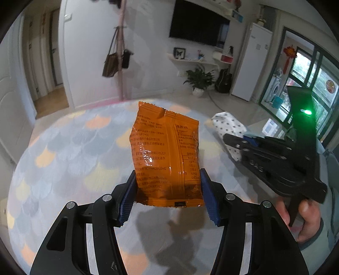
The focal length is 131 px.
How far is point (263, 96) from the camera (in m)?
2.378
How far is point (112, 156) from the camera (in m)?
0.204
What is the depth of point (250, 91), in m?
2.203
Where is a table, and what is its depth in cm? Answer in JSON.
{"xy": [63, 152], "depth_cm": 18.8}
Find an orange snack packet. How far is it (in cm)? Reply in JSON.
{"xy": [166, 156], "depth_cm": 10.9}
